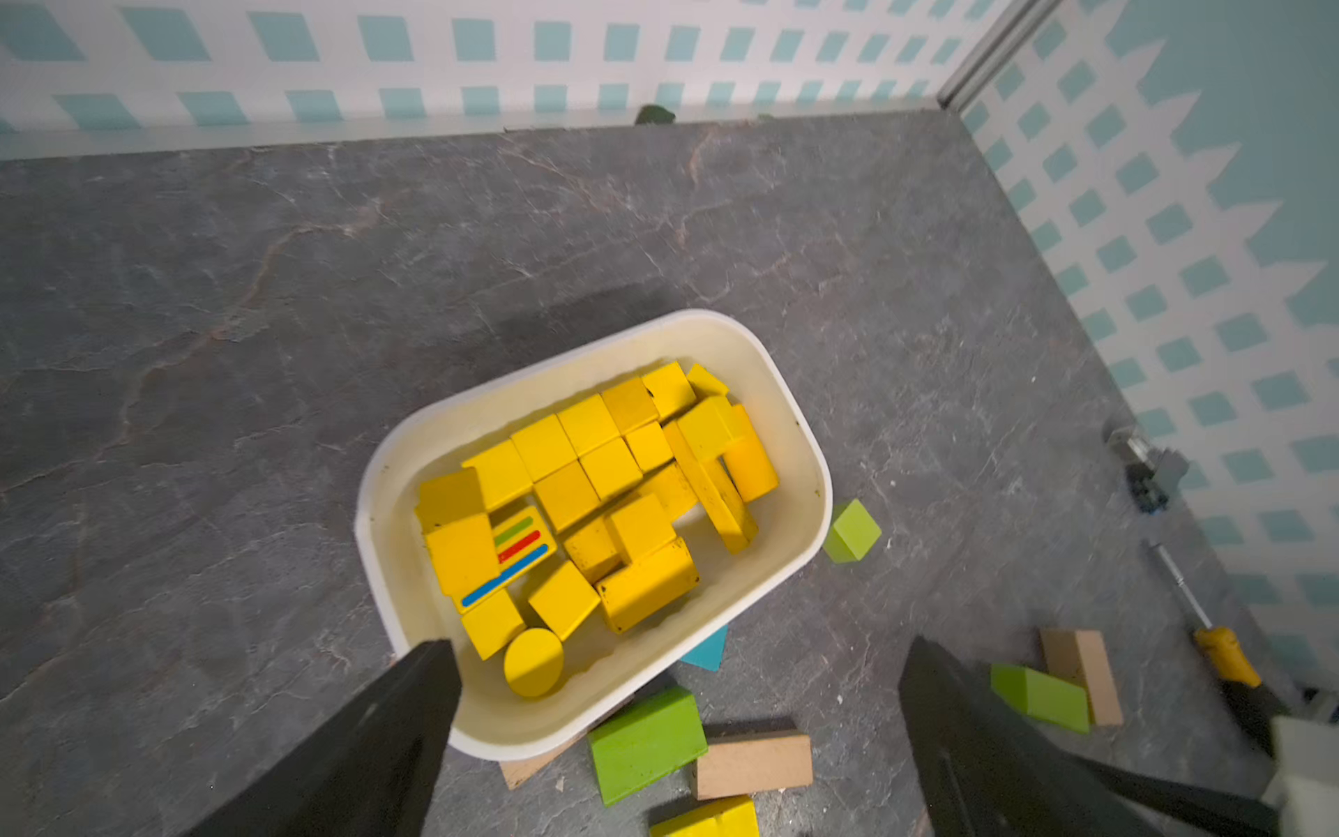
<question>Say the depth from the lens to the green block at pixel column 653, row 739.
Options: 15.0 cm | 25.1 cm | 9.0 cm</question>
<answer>25.1 cm</answer>
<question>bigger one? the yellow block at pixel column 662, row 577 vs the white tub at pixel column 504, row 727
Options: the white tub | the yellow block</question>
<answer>the white tub</answer>
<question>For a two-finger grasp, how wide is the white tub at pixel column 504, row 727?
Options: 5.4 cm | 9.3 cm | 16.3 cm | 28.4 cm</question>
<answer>16.3 cm</answer>
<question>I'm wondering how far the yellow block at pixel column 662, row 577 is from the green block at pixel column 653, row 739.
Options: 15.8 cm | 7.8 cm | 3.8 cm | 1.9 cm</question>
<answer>7.8 cm</answer>
